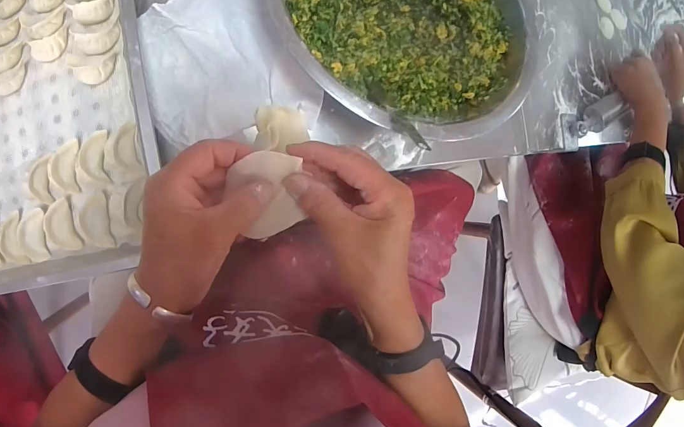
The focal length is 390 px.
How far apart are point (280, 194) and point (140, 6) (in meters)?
0.266

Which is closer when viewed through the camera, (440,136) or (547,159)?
(440,136)

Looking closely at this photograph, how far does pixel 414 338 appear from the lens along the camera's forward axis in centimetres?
28.4

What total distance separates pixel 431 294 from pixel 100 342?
38.2 centimetres

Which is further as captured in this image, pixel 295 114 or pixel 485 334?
pixel 485 334

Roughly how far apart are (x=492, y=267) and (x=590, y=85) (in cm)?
36.3

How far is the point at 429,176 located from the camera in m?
0.521

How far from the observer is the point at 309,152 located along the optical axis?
0.265 meters

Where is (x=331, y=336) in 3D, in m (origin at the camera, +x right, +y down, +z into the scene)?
(-0.007, 0.107, 0.330)

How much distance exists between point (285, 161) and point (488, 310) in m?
0.576

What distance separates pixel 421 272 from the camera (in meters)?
0.497

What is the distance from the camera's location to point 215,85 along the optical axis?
348 millimetres

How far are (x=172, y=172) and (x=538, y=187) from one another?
20.66 inches

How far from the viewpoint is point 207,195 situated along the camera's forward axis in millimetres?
272

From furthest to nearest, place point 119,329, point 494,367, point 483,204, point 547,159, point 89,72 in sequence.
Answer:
point 483,204 → point 494,367 → point 547,159 → point 89,72 → point 119,329

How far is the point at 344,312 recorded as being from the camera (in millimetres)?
337

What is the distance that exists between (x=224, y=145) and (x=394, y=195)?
0.119m

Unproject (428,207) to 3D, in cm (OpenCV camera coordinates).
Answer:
(11.6, -0.8, 51.3)

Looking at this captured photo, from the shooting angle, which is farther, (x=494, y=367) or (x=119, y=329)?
(x=494, y=367)

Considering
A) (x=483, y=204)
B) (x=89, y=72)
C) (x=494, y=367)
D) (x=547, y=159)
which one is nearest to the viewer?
(x=89, y=72)

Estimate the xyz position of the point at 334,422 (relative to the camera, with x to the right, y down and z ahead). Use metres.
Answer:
(0.000, 0.108, 0.183)

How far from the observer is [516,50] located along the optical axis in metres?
0.375

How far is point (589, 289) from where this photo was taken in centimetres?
49.3
